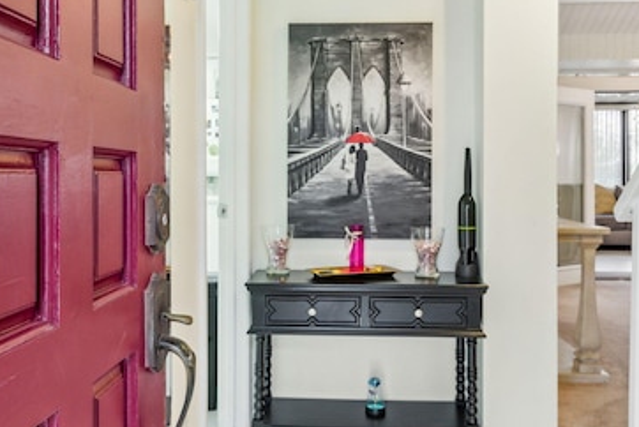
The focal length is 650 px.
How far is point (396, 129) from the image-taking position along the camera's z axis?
3.07 metres

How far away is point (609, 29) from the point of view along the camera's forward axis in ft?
17.6

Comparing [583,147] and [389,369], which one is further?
[583,147]

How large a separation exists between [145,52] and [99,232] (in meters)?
0.30

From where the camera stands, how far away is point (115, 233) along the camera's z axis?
0.89 m

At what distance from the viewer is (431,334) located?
277 cm

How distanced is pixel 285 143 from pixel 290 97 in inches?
8.7

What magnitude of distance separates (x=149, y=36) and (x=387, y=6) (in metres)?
2.25

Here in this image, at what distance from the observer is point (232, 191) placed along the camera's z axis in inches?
117

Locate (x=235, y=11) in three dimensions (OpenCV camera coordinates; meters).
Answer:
(-0.38, -0.92, 2.93)

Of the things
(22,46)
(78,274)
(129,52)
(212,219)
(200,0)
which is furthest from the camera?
(212,219)

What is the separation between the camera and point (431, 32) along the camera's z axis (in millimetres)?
3034

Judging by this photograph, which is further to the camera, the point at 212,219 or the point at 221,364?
the point at 212,219

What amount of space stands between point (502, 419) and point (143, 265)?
2371 millimetres

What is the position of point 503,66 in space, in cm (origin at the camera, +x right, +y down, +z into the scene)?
(81, -65, 282)

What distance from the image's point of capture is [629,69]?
6063 mm

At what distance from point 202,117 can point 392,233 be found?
1.35m

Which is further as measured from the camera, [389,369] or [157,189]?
[389,369]

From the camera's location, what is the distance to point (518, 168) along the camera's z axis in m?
2.86

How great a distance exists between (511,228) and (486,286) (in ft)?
1.02

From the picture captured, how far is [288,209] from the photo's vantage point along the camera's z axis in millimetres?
3133

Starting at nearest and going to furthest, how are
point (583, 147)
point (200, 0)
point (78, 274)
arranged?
point (78, 274) → point (200, 0) → point (583, 147)

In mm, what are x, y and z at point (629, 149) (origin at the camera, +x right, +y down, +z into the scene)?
(5399, -1131, 11341)
